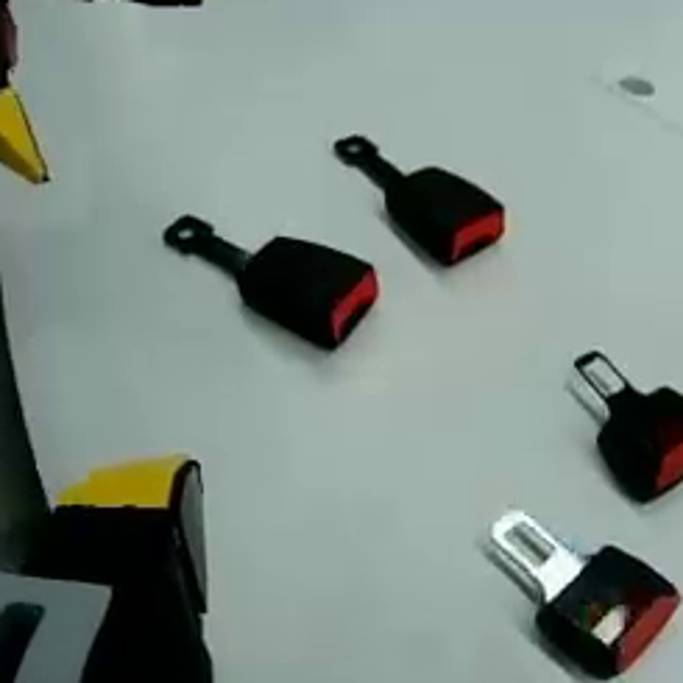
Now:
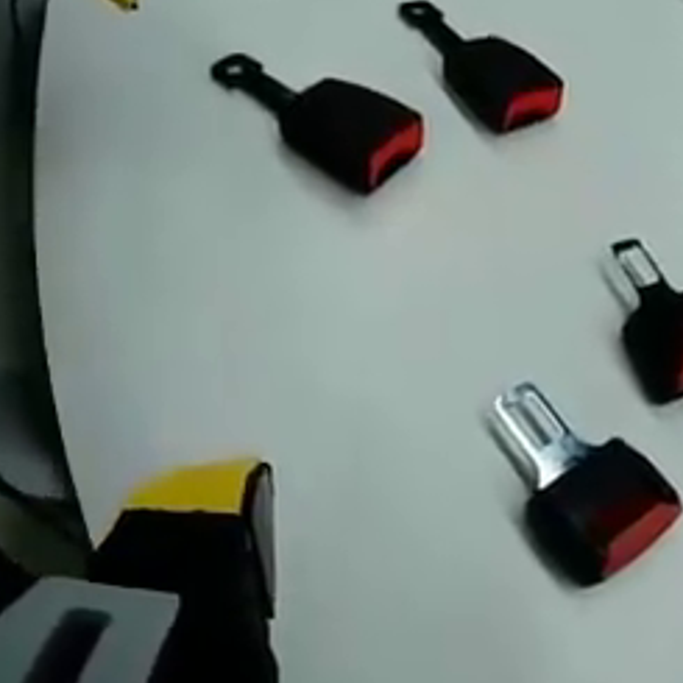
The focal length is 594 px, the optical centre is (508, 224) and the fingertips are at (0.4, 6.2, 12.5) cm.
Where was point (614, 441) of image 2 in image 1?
[607, 549]
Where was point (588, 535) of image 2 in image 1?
[597, 637]
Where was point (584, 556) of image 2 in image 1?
[596, 655]
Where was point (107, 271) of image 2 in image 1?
[97, 452]
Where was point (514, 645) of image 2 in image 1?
out of view
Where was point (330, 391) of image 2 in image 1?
[331, 543]
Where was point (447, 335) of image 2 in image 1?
[432, 474]
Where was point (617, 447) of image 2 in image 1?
[610, 553]
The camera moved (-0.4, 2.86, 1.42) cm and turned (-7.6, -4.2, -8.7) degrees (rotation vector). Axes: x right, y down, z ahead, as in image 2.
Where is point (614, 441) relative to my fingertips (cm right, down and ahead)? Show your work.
In image 1: (607, 549)
Lens distortion: too large to triangulate
Depth ≈ 22.6 cm
Right of the camera ≈ 4.3 cm
Down from the camera ≈ 8.8 cm
Offset = (right, down, depth) − fingertips = (4.3, 8.8, 22.6) − (0.4, 6.2, 12.5) = (3.9, 2.6, 10.1) cm
Would closing now pinch that exact spot? no
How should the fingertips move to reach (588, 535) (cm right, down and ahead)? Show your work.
In image 1: (597, 637)
Lens distortion: too large to triangulate
Depth ≈ 19.6 cm
Right of the camera ≈ 2.9 cm
Down from the camera ≈ 11.5 cm
Offset = (right, down, depth) − fingertips = (2.9, 11.5, 19.6) − (0.4, 6.2, 12.5) = (2.5, 5.3, 7.1) cm
Would closing now pinch that exact spot? no
